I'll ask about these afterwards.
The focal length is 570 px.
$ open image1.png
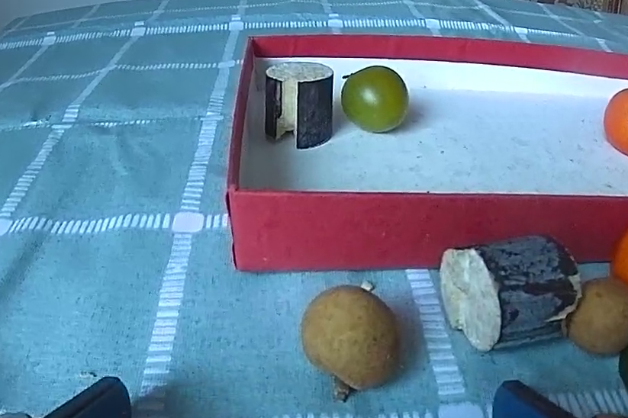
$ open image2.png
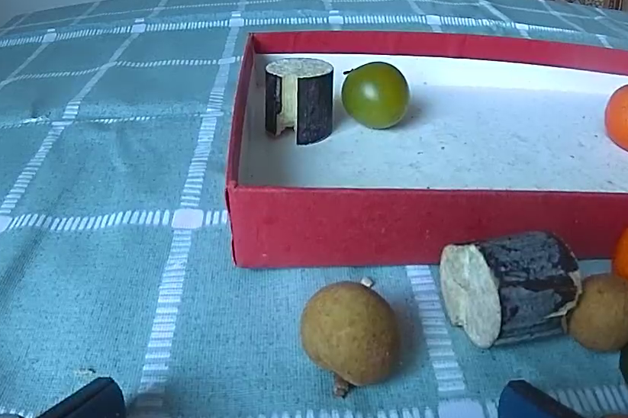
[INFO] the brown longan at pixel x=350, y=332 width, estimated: 2.6 cm
